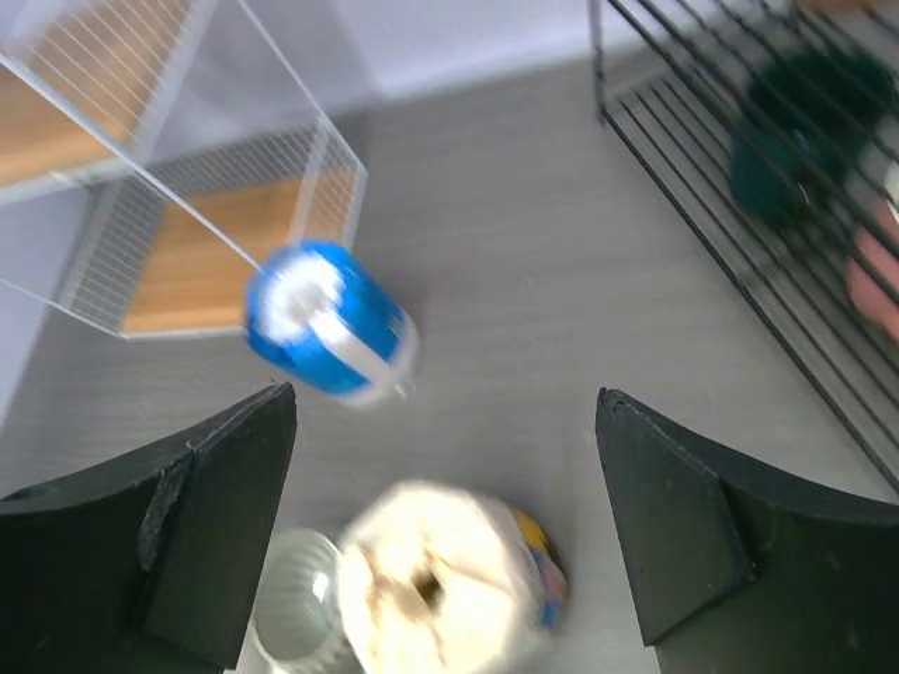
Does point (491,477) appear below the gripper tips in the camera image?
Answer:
Yes.
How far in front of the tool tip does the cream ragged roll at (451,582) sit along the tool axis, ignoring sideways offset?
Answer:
That'd be 0.7 centimeters.
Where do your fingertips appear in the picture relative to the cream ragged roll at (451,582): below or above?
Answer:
In the picture, the fingertips are above the cream ragged roll at (451,582).
